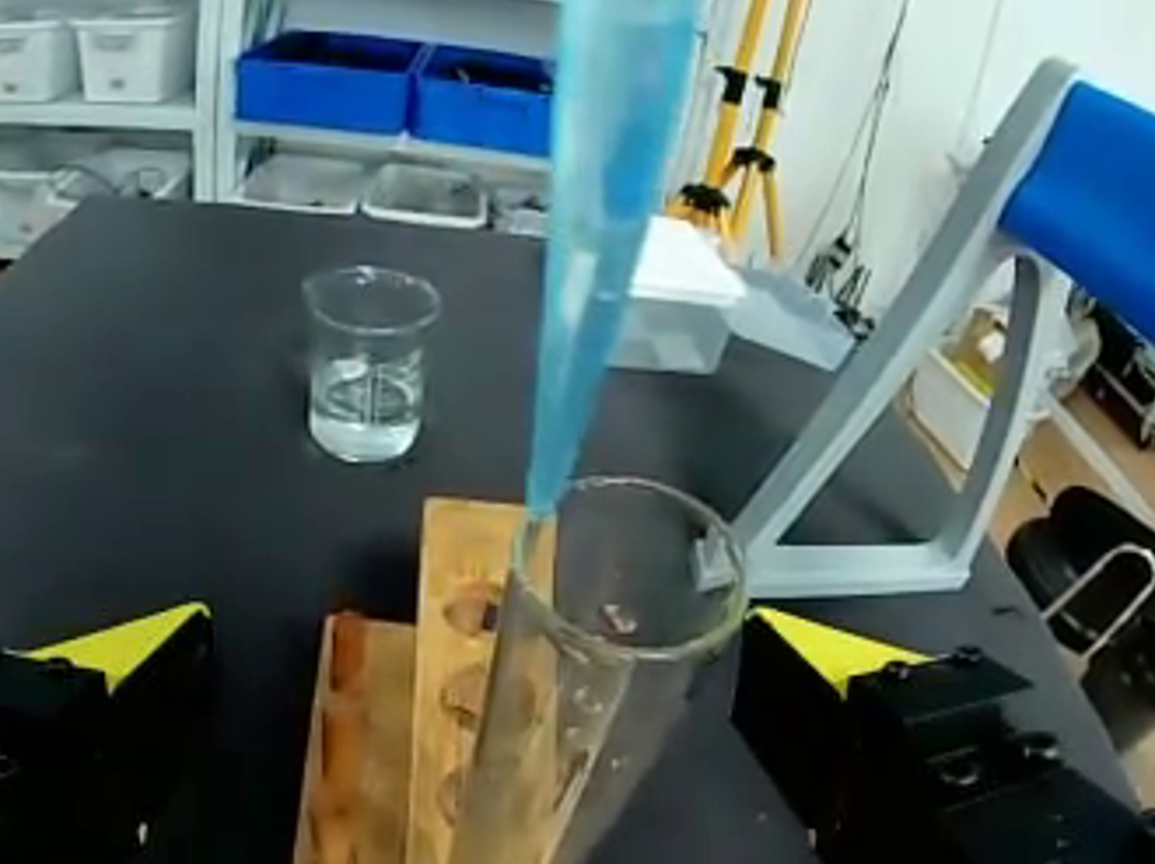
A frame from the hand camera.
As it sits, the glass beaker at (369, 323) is 80 millimetres tall.
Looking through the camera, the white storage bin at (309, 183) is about 2012 millimetres away.
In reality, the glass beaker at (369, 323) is 52 millimetres wide.
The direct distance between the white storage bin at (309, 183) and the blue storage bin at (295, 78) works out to 469 millimetres.
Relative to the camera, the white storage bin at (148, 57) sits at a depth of 1609 millimetres.
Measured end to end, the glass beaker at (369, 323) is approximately 100 millimetres.
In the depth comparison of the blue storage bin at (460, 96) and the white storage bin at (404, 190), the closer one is the blue storage bin.
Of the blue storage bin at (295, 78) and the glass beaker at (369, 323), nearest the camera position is the glass beaker.
